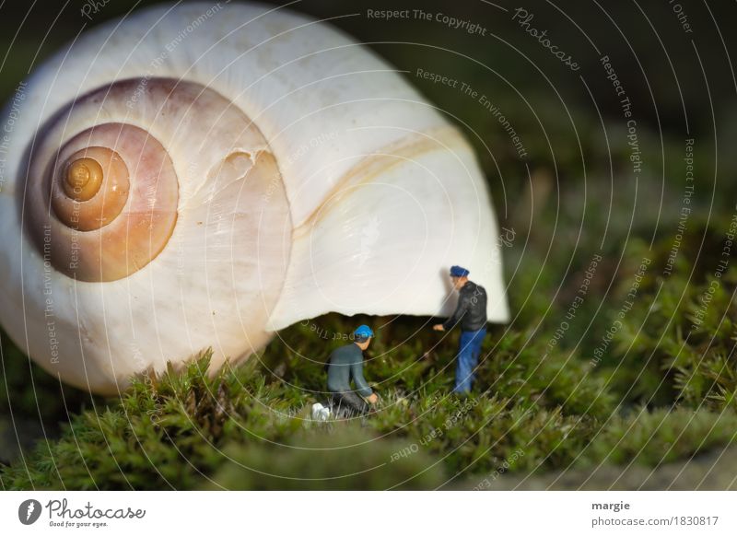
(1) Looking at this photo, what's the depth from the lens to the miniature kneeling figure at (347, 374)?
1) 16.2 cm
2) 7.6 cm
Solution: 1
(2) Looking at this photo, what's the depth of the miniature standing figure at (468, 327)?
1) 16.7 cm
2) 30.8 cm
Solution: 1
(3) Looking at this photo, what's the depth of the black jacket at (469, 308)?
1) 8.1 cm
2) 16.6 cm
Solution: 2
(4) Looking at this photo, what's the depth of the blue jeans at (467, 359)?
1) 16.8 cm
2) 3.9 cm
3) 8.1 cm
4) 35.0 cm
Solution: 1
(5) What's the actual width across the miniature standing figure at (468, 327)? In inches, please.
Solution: 0.3 in
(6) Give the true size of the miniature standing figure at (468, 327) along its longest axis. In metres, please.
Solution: 0.019 m
